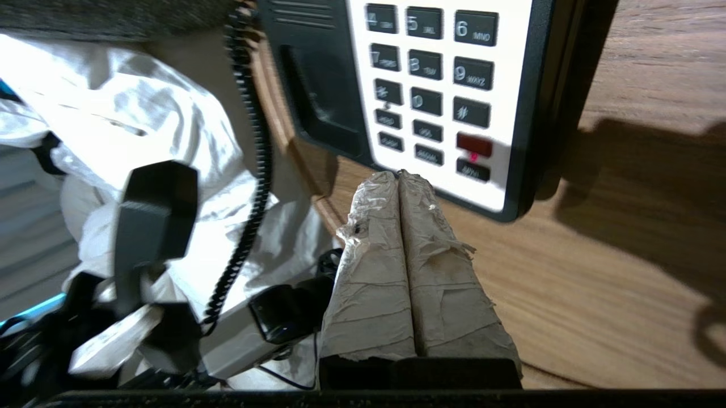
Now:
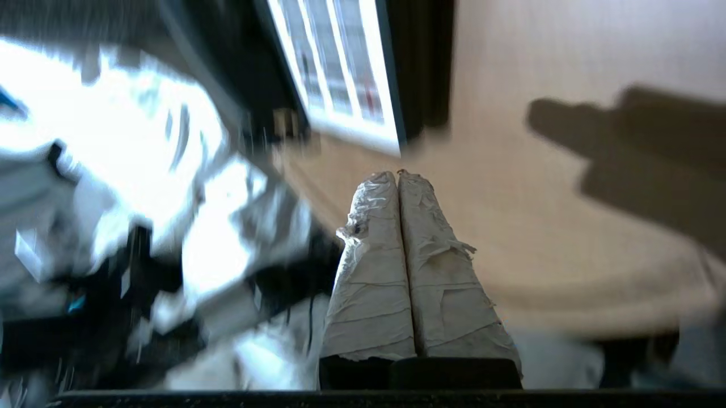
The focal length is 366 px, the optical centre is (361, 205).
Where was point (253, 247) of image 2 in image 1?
[257, 269]
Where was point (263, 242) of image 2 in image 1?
[267, 261]
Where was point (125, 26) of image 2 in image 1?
[142, 21]
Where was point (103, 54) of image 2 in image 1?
[114, 50]
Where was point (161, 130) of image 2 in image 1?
[169, 136]
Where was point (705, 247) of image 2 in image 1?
out of view
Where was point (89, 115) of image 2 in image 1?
[92, 113]
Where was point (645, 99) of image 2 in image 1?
out of view
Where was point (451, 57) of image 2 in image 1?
[587, 104]
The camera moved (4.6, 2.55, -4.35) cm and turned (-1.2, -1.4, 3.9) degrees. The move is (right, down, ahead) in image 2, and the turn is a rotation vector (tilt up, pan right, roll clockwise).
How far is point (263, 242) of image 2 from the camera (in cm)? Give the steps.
Match in image 1: (267, 261)
Lens distortion: small
Without the rotation = (267, 261) rotated by (1.2, 1.4, -3.9) degrees = (280, 259)
Parallax in x = 280 − 263 = 17 px
Pixels from centre = 280 − 361 = -81 px
Depth = (focal length × move right − pixels from centre × move ahead) / parallax = (366 × 4.6 − (-81) × (-4.35)) / 17 = (1683.6 − 352.35) / 17 = 1331.25 / 17 = 78.3 cm
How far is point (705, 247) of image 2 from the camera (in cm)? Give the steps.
Match in image 1: out of view, so can't triangulate
Estimated depth ≈ 14.4 cm
